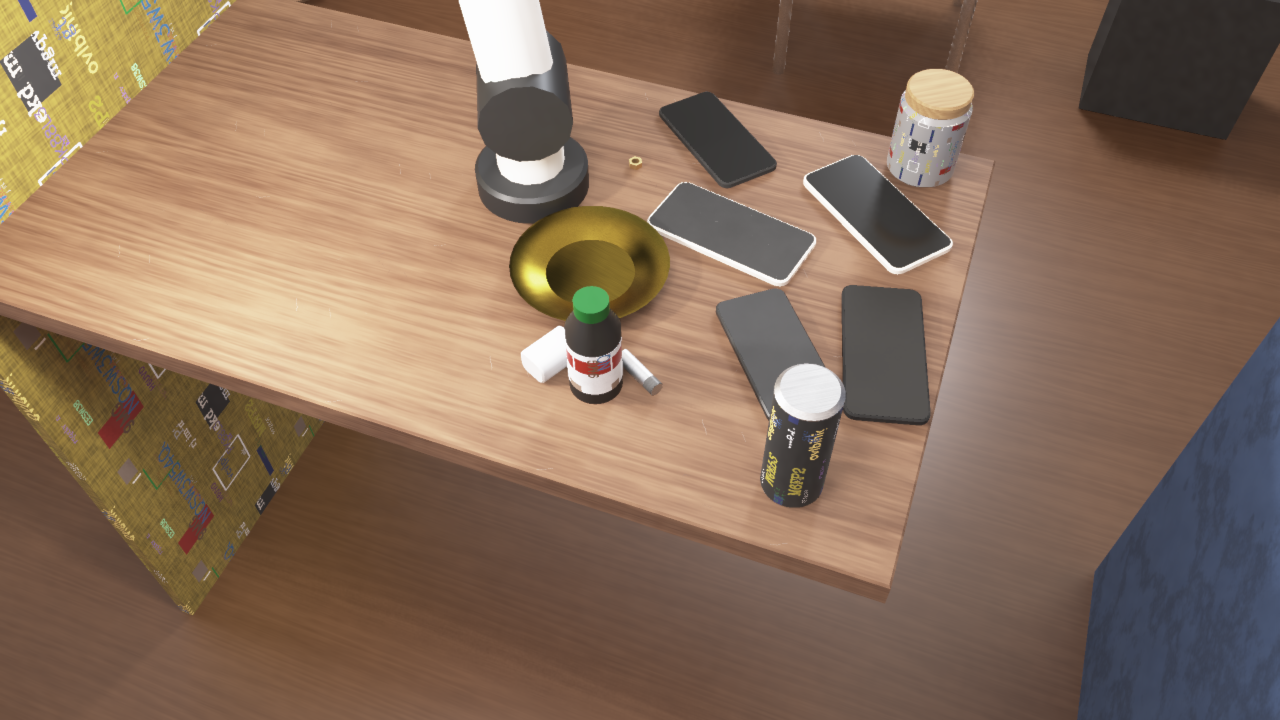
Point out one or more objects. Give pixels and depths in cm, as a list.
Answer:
- phone (884, 355): 96.2 cm

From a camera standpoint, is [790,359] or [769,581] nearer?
[790,359]

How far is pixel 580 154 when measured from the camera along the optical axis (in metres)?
1.094

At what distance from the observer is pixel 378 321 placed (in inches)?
39.43

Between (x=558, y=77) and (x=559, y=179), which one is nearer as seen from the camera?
(x=558, y=77)

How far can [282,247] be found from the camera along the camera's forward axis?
1.063m

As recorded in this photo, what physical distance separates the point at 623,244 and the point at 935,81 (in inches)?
13.84

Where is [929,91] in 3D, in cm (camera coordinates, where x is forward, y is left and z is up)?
(104.4, -28.7, 26.6)

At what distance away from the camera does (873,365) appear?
0.955m

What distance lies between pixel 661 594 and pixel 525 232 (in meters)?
0.782

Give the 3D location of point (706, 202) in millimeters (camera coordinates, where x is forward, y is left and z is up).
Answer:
(1088, -69, 162)

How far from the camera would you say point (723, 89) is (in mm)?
2407

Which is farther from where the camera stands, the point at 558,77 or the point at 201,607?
the point at 201,607

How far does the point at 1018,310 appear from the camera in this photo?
1.992 m

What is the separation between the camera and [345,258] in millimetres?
1053

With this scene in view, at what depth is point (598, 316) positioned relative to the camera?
0.862 metres

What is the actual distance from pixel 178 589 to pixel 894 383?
45.26 inches

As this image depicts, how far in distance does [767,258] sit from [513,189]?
26.4 centimetres
